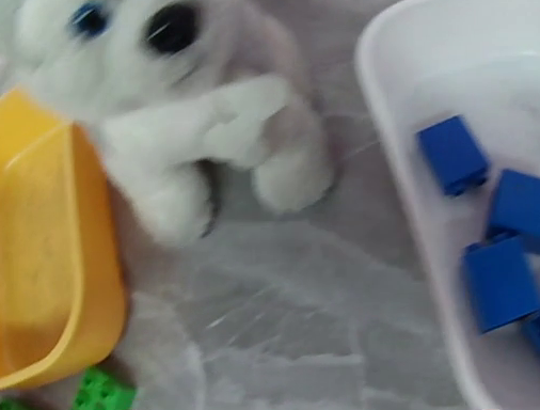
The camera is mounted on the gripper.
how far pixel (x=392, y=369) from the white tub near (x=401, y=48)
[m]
Around 0.186 m, point to point.
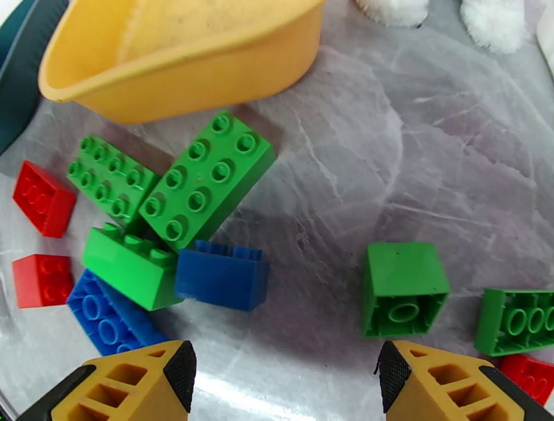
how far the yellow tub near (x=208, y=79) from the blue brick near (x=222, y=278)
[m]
Around 0.081 m, point to point.
